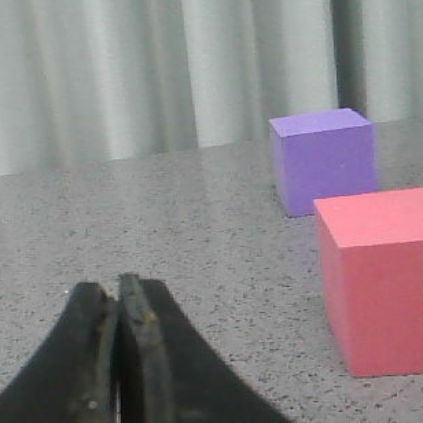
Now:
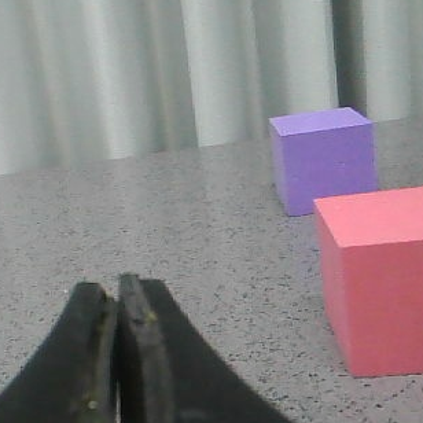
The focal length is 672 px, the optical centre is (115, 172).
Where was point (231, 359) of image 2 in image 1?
[231, 359]
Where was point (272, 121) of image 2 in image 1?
[272, 122]
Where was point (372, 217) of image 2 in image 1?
[372, 218]
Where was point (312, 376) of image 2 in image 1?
[312, 377]
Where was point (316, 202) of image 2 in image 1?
[316, 203]
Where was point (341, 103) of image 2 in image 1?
[341, 104]
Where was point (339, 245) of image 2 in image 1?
[339, 245]
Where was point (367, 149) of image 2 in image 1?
[367, 149]
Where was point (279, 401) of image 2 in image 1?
[279, 401]
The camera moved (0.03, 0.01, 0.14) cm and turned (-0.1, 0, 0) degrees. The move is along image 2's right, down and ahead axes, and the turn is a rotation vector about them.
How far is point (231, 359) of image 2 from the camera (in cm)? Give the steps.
In image 1: (231, 359)
Lens distortion: small
Corrected for the turn = (231, 359) rotated by (0.1, 0, 0) degrees = (231, 358)
Shift in y = 358 - 359 = -1 px, too small to triangulate
Depth by eye ≈ 31.6 cm
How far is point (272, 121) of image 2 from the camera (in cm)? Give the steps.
In image 1: (272, 122)
Lens distortion: small
Corrected for the turn = (272, 122) rotated by (0.1, 0, 0) degrees = (272, 121)
Shift in x = 272 - 272 = 0 px, too small to triangulate
Depth by eye ≈ 50.8 cm
